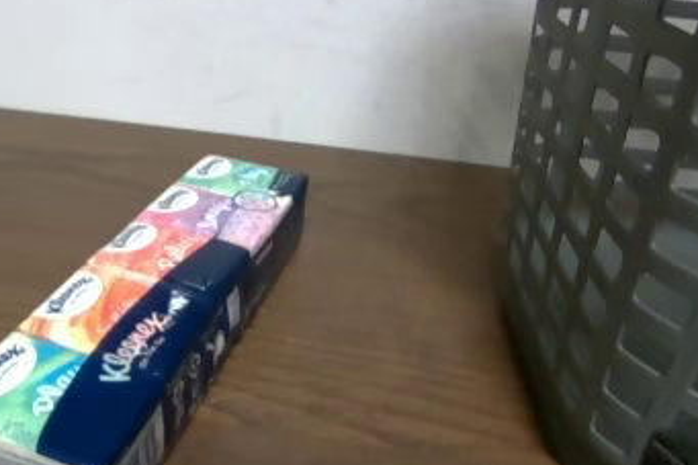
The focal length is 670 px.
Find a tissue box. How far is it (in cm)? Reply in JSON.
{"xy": [64, 414], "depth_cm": 25.2}
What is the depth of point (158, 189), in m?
0.523
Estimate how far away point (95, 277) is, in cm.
32.3
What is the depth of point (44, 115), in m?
0.630
